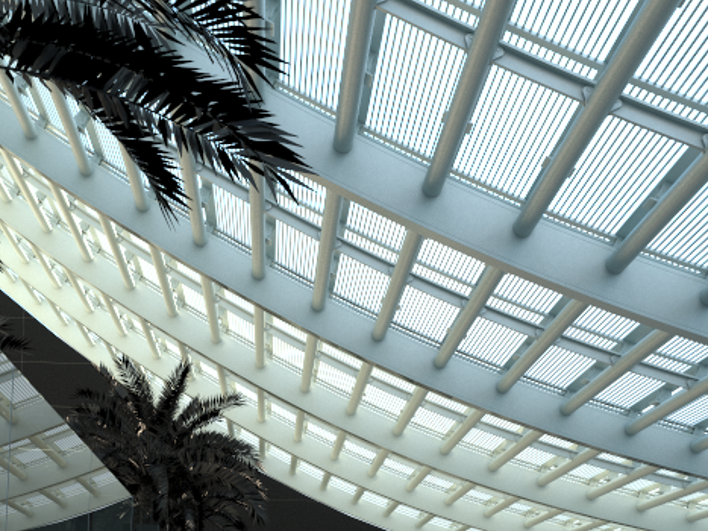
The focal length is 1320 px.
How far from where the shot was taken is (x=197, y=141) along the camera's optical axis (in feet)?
28.3

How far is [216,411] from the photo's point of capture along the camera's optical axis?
24377 mm

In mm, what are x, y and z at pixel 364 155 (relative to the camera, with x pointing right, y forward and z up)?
(95, 13194, 1028)

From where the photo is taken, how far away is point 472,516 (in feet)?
99.8

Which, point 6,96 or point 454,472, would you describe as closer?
point 6,96

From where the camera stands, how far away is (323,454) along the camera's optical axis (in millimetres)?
30606

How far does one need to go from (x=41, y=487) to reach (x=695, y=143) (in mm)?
5687

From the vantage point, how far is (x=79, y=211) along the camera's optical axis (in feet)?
73.7

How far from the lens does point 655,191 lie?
12012 millimetres

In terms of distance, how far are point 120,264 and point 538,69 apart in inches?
566

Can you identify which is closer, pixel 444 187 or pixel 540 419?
pixel 444 187

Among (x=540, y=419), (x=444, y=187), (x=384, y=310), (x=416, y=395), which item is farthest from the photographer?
(x=416, y=395)

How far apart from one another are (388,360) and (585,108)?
29.5ft

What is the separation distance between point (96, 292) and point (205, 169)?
12620 millimetres

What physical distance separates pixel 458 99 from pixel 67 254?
15.6 m

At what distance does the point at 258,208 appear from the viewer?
16.1m

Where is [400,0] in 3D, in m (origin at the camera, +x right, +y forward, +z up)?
(0.34, 10.42, 1.92)

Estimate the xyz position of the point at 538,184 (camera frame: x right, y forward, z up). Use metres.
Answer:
(1.60, 11.91, 0.68)

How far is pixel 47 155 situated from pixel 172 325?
6.31 meters

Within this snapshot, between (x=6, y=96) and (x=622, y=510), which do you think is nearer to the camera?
(x=6, y=96)

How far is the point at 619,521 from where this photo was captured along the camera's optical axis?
2454cm

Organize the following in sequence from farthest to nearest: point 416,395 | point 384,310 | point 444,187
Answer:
1. point 416,395
2. point 384,310
3. point 444,187

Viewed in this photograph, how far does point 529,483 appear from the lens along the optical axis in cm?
2462
